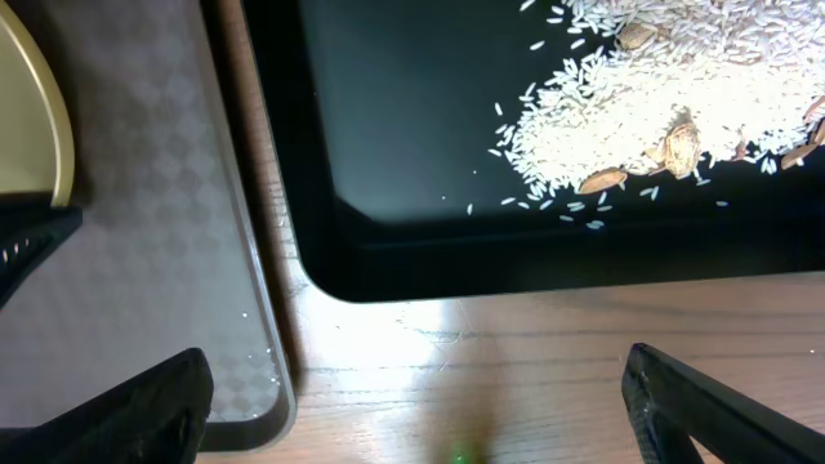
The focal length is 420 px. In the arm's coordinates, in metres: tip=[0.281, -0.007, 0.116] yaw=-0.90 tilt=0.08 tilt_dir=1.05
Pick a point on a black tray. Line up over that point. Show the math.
Black tray: pixel (388, 72)
Where the gripper would land: (417, 211)
Offset right in the picture ≈ -0.013 m
Offset up in the picture ≈ 0.067 m
Picture right, in the arm's axes = (cos(yaw), sin(yaw)) = (cos(-0.90), sin(-0.90)) = (0.622, -0.783)
Picture up, in the arm's axes = (-sin(yaw), cos(yaw)) = (0.783, 0.622)
Move = offset right × picture right + offset up × picture up = -0.013 × (0.622, -0.783) + 0.067 × (0.783, 0.622) = (0.044, 0.052) m
Target = tip + move = (0.281, -0.007) + (0.044, 0.052) = (0.325, 0.045) m
Distance to move = √(0.044² + 0.052²) = 0.068 m
Lined up before the move (within 0.02 m)? 0.068 ≥ 0.02, so no
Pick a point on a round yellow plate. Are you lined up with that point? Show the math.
Round yellow plate: pixel (35, 129)
Where the gripper would land: (417, 211)
Offset right in the picture ≈ -0.188 m
Offset up in the picture ≈ 0.040 m
Picture right, in the arm's axes = (cos(yaw), sin(yaw)) = (cos(-0.90), sin(-0.90)) = (0.622, -0.783)
Picture up, in the arm's axes = (-sin(yaw), cos(yaw)) = (0.783, 0.622)
Move = offset right × picture right + offset up × picture up = -0.188 × (0.622, -0.783) + 0.040 × (0.783, 0.622) = (-0.086, 0.172) m
Target = tip + move = (0.281, -0.007) + (-0.086, 0.172) = (0.195, 0.165) m
Distance to move = √((-0.086)² + 0.172²) = 0.192 m
Lined up (within 0.02 m)? 0.192 ≥ 0.02, so no
